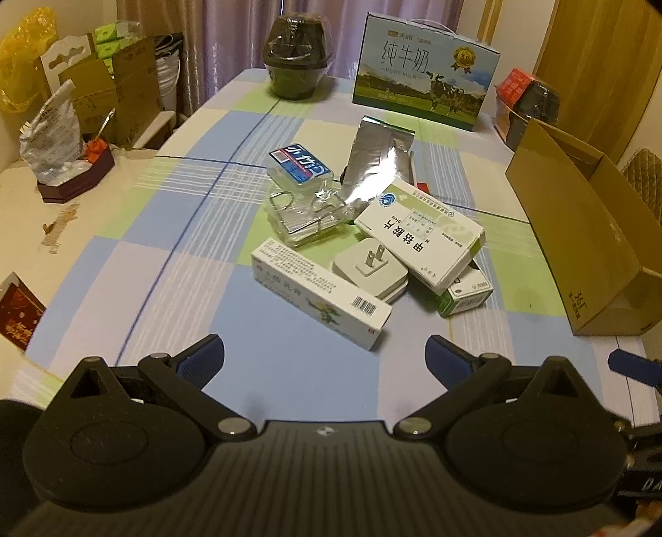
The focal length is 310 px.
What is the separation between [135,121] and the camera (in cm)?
87.3

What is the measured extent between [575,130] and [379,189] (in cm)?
82.2

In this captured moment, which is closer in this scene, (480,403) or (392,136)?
(480,403)

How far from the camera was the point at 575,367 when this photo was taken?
10.30 inches

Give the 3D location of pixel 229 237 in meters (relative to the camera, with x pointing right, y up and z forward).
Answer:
(-0.103, 0.031, 0.313)

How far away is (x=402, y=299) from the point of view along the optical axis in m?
0.293

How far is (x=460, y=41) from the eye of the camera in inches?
16.70

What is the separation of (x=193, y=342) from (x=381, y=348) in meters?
0.161

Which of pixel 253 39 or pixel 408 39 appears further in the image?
pixel 253 39

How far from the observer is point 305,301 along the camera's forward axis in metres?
0.259

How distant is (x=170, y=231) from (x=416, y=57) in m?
0.514

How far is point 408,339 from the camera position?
0.874 feet

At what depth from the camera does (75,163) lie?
0.611 meters

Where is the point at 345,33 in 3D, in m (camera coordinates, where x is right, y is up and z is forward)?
(0.077, 1.054, 1.110)

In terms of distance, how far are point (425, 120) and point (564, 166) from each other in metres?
0.325

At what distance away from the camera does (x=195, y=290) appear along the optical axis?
0.269 meters

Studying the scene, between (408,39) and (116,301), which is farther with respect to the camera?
(408,39)

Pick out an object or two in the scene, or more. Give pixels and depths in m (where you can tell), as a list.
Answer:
- white-and-green box (420, 237): 0.283 m
- white plug (370, 271): 0.274 m
- clear wire-framed holder (298, 215)
- table (123, 264): 0.272 m
- blue-labelled clear case (299, 165)
- foil pouch (379, 161): 0.360 m
